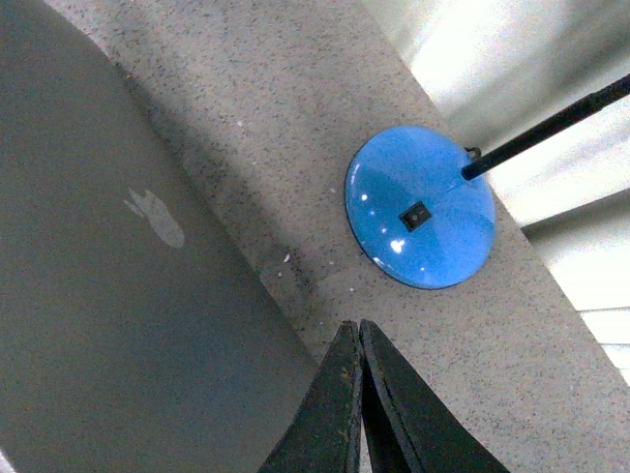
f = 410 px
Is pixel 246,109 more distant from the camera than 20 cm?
yes
